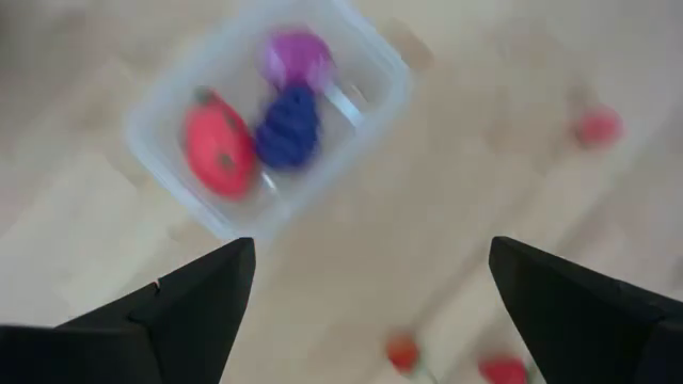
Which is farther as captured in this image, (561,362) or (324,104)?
(324,104)

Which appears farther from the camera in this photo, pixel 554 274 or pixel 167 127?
pixel 167 127

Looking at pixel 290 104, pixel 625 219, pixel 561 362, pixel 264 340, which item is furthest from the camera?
pixel 625 219

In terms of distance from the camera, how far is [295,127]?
23.0cm

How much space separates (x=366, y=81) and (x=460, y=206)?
0.129 m

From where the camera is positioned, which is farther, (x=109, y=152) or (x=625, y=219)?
(x=625, y=219)

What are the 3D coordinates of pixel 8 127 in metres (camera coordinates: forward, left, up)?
(0.265, 0.260, 0.052)

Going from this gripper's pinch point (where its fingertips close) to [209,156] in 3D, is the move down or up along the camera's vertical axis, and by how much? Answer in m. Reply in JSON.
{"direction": "up", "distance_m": 0.045}

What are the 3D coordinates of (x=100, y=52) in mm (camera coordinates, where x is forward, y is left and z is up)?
(273, 194, 113)

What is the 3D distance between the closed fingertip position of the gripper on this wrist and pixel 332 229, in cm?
16.9

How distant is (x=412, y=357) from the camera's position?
26.7 cm

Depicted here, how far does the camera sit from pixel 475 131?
28.9cm

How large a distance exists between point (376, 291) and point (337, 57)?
0.194 m

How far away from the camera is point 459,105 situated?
290 millimetres

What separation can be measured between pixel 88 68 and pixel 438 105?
28.3 centimetres

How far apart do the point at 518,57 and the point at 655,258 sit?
0.210 m

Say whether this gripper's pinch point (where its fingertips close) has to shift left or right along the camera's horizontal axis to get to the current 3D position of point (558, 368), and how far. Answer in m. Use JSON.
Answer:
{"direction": "right", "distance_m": 0.039}

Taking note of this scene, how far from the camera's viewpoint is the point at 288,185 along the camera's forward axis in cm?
27.6

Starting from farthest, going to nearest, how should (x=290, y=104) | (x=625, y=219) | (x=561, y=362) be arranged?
(x=625, y=219)
(x=290, y=104)
(x=561, y=362)

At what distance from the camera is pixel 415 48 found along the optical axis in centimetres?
29.0

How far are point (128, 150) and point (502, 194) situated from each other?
0.998 ft

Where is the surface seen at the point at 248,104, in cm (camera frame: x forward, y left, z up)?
(27.8, 7.8, 7.3)

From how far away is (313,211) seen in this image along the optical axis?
27.7cm

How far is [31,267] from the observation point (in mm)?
261

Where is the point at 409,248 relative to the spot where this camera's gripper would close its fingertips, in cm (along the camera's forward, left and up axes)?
(17.1, -4.2, -2.4)

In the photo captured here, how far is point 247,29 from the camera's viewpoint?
282 mm

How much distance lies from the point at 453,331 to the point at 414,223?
0.093m
